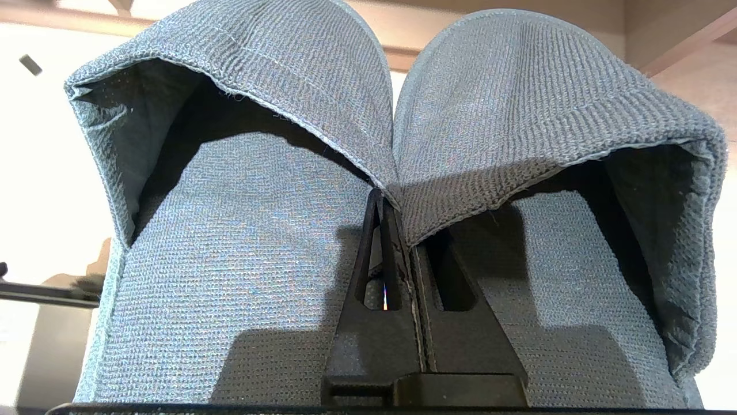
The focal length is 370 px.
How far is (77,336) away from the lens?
329 mm

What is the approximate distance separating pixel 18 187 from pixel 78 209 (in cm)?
9.9

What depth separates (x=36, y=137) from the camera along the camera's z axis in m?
0.597

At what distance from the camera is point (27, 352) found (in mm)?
324

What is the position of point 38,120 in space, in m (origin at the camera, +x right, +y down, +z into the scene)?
(-0.543, -0.141, 0.600)

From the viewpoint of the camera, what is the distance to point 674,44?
0.524 meters

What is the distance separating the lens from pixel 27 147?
1.947 feet

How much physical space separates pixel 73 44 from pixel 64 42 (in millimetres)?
15

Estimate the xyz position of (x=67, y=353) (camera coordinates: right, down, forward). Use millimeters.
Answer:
(-271, 130, 327)

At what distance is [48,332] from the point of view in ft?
1.074

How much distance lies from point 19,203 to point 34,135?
0.363ft

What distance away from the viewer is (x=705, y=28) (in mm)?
487

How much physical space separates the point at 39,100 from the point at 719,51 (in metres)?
1.215

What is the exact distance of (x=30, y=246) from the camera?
22.64 inches

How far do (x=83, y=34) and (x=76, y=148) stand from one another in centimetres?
19.6

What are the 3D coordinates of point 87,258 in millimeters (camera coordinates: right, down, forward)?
(-447, 81, 579)

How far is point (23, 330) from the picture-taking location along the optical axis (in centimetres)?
32.6
